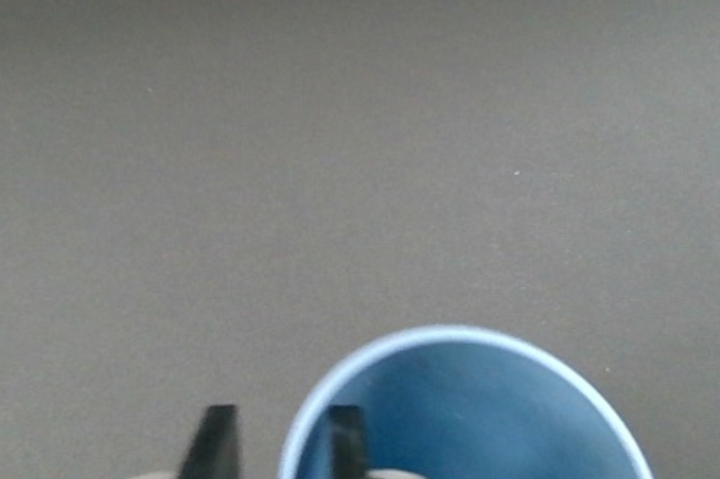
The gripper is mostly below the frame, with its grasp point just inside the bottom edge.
Q: left/right distance from the fingertips to the cup
Give it in millimetres. Roughly is fine.
A: Right by 49 mm.
Q: What's the image-vertical offset of the cup from the gripper's line in the wrist camera? Give it in millimetres. Roughly is fine.
A: Up by 8 mm.
Q: If the hand keeps moving straight where it points, how far until the fingertips are level with the cup? Give it in millimetres. Roughly is fine.
A: Approx. 23 mm.
